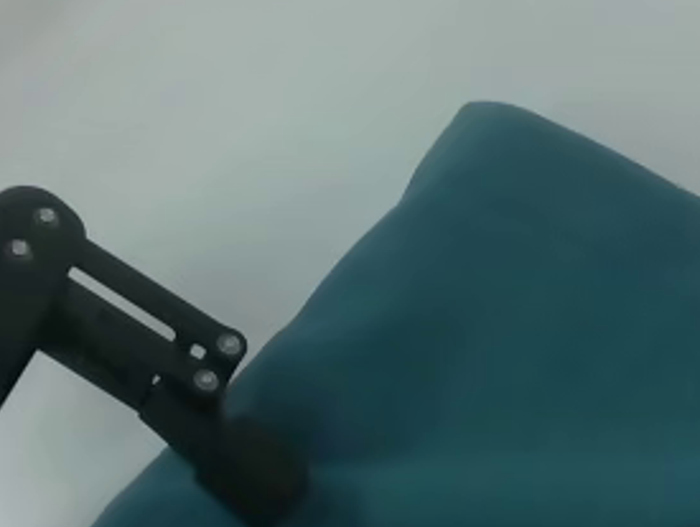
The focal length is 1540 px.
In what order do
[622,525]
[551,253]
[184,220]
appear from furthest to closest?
1. [184,220]
2. [551,253]
3. [622,525]

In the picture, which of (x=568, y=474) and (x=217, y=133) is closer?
(x=568, y=474)

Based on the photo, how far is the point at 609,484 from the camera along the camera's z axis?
329mm

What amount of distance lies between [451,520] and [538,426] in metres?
0.031

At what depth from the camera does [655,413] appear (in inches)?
13.42

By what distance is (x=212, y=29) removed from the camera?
1.708 feet

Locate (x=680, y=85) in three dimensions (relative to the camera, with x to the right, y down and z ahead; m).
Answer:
(0.089, -0.048, 0.421)

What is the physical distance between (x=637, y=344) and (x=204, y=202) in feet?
0.510

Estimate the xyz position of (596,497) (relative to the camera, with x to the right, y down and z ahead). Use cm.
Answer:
(5.3, 5.0, 32.7)

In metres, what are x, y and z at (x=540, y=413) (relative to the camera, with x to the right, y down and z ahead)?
(0.044, 0.034, 0.349)

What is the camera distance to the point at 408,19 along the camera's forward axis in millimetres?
484

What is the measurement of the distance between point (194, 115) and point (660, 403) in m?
0.205

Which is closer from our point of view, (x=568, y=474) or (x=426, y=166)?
(x=568, y=474)

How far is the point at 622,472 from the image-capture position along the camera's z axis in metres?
0.330

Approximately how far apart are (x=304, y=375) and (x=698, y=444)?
3.70 inches

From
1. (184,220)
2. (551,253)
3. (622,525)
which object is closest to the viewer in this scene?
(622,525)

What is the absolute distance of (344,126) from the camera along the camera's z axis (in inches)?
18.10

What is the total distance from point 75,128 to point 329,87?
91 mm

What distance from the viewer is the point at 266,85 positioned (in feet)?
1.601

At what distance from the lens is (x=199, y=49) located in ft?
1.689

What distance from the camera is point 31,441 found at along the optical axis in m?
0.414

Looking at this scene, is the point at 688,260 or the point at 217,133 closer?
the point at 688,260

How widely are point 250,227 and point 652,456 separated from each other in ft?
0.506
